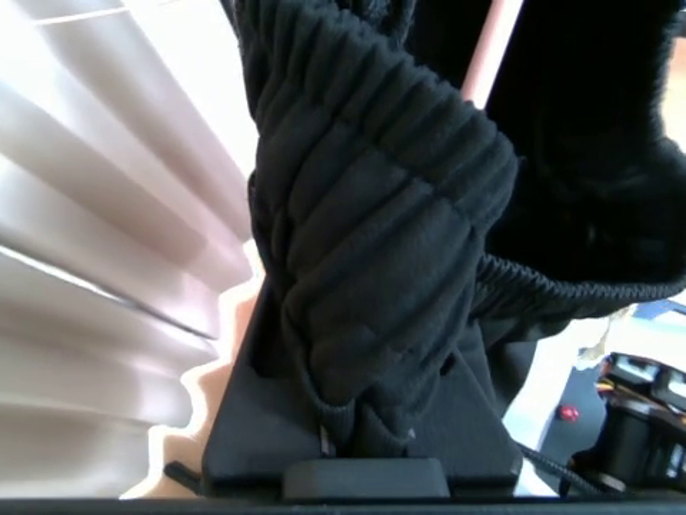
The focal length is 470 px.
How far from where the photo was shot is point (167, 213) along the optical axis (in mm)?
990

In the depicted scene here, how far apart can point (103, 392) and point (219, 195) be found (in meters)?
0.551

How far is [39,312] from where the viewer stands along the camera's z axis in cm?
78.5

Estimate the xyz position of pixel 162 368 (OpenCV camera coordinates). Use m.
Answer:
(-0.486, 0.297, 1.214)

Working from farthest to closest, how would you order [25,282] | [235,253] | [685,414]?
[235,253] → [685,414] → [25,282]

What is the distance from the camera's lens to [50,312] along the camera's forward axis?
0.805 meters

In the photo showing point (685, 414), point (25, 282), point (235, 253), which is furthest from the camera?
point (235, 253)

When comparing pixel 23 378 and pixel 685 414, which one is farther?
pixel 685 414

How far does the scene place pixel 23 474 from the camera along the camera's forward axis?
2.791 ft

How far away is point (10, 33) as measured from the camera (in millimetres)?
580

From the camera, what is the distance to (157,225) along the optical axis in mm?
988

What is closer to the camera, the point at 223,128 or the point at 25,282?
the point at 25,282

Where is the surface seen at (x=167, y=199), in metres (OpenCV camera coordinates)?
(-0.382, -0.127, 0.989)

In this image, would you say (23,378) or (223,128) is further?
(223,128)

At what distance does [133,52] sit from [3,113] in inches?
9.66

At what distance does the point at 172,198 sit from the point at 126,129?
7.56 inches

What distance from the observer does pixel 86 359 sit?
930mm

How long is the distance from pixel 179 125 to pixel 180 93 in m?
0.078

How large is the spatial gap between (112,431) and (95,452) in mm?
59

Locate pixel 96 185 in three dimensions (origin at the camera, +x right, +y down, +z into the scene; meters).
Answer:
(-0.455, -0.134, 0.822)

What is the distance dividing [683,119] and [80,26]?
157.1 cm

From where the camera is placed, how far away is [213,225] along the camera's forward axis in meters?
1.200

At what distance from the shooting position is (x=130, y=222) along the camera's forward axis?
37.01 inches
